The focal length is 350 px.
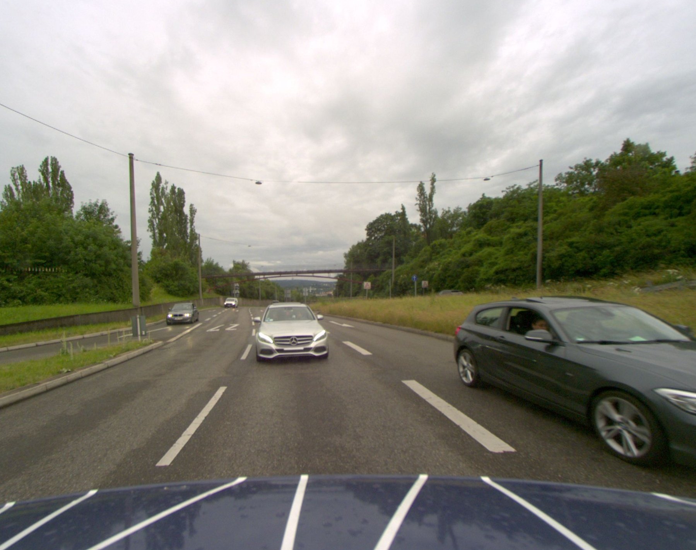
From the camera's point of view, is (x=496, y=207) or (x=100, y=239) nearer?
(x=100, y=239)

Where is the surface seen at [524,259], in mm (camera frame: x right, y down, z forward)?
(16354, -1221, 36043)

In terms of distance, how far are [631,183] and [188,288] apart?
163ft

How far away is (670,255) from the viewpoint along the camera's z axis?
23.8 m

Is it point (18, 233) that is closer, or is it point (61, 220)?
point (18, 233)

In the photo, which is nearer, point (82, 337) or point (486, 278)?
point (82, 337)

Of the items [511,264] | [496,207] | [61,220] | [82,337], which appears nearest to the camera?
[82,337]

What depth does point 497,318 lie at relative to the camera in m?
5.55

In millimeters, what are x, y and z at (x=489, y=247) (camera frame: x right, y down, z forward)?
(17221, -3201, 46742)

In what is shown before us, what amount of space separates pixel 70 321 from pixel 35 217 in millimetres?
17918

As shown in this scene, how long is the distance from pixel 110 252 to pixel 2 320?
33.3 ft

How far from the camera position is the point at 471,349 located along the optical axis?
5.86 m

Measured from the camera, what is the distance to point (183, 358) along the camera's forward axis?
970 cm

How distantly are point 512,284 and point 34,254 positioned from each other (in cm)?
4101

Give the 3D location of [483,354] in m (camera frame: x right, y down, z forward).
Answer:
(1.95, 1.20, 5.45)

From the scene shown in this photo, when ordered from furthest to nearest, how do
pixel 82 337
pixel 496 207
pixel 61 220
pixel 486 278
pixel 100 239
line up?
pixel 496 207
pixel 486 278
pixel 61 220
pixel 100 239
pixel 82 337

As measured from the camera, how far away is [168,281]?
42700 mm

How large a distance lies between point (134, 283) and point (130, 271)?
5.89m

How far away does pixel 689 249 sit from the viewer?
75.8 feet

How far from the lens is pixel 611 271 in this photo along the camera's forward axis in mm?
26961

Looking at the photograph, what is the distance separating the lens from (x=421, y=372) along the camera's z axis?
775 cm

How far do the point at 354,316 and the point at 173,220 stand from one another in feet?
188

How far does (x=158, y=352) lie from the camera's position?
11.1 metres
